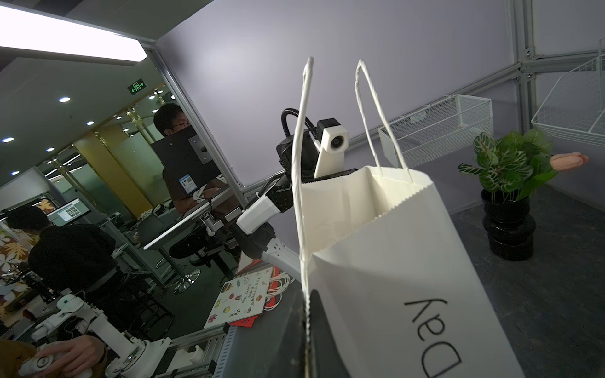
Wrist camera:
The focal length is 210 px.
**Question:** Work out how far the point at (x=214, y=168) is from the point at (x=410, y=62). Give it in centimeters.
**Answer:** 82.4 centimetres

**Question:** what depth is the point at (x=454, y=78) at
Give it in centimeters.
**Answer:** 67.3 centimetres

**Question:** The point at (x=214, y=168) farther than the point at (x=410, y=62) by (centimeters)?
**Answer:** 26.3 centimetres

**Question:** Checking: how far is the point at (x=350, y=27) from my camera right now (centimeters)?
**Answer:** 63.5 centimetres

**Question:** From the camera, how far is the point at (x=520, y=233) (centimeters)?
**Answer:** 53.3 centimetres

